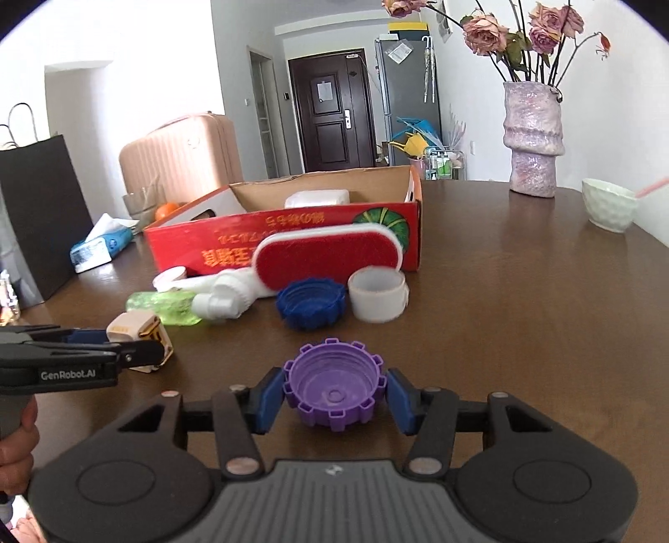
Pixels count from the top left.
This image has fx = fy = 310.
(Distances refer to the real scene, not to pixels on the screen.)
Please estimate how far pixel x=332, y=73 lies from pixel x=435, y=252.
483.0 centimetres
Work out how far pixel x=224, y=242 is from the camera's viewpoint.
31.7 centimetres
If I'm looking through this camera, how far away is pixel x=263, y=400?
10.3 centimetres
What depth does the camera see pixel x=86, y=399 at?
18.7 centimetres
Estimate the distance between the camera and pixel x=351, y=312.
25.0 centimetres
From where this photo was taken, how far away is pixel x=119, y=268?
44.2 centimetres
